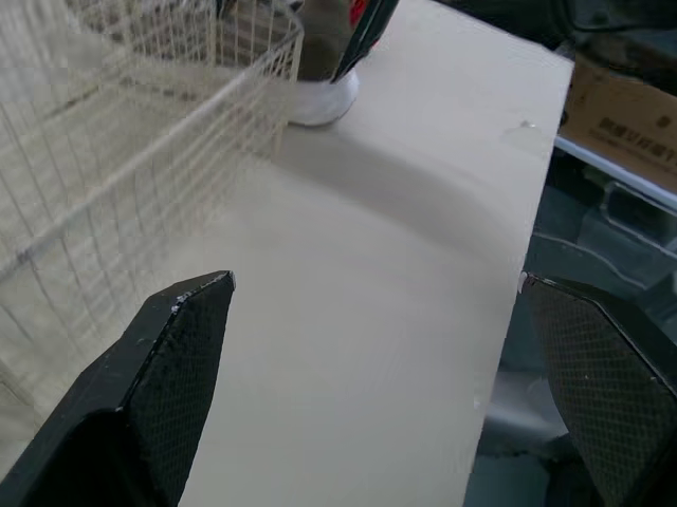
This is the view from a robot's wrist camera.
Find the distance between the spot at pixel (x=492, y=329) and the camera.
0.295 m

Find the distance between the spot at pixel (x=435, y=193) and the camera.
0.375 m

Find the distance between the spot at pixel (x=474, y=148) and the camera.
0.436 m

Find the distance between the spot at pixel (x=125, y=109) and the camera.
0.352 m

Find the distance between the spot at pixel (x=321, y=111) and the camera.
0.380 m

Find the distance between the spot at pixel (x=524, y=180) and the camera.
0.421 m

